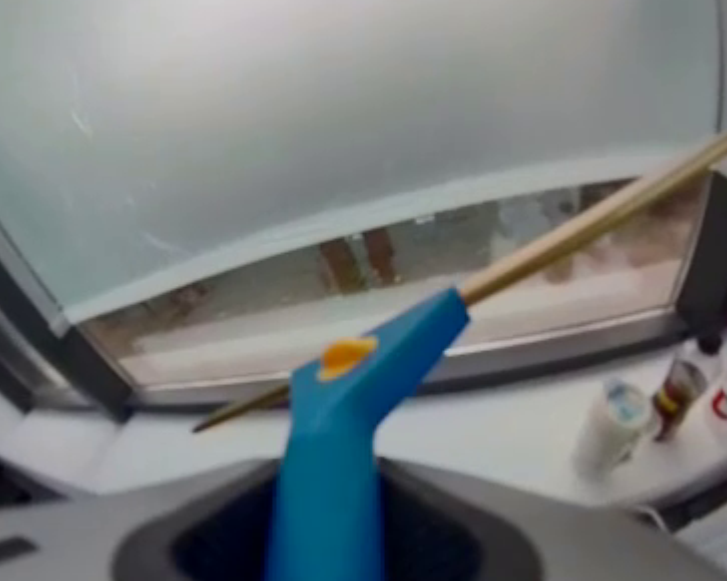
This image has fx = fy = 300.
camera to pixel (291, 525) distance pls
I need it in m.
Roughly 0.074 m from the viewpoint.
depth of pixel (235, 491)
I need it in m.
Approximately 0.071 m.
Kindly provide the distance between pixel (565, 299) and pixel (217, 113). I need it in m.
I'd say 0.803 m.
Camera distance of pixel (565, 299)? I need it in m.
Around 0.665 m.
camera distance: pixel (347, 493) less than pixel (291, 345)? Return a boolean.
True
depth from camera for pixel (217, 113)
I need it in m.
0.385 m from the camera.
